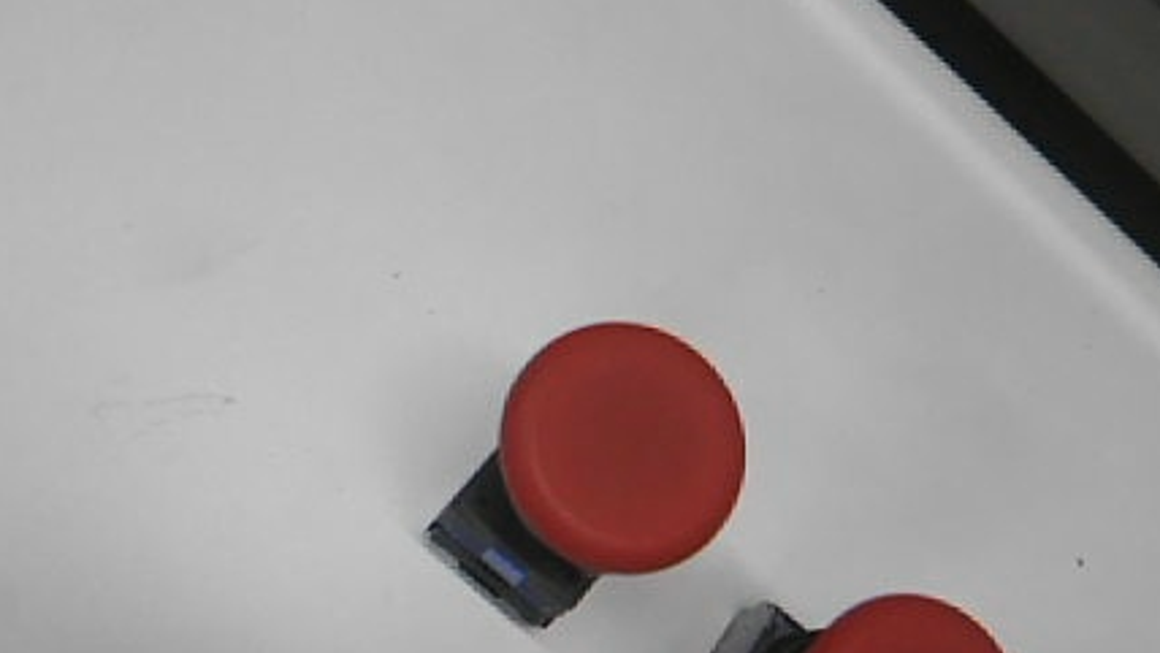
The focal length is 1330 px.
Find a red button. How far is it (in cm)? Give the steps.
Location: (619, 418)
Edge pixels: (533, 360), (712, 538)
Size in pixels = √((712 - 533)² + (538 - 360)²) = 252 px
True size ≈ 3.8 cm
Depth = focal length × true size / size in pixels = 1330 × 3.8 / 252 = 20.1 cm
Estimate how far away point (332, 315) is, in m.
0.265
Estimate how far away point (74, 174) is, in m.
0.255
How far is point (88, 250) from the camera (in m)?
0.254
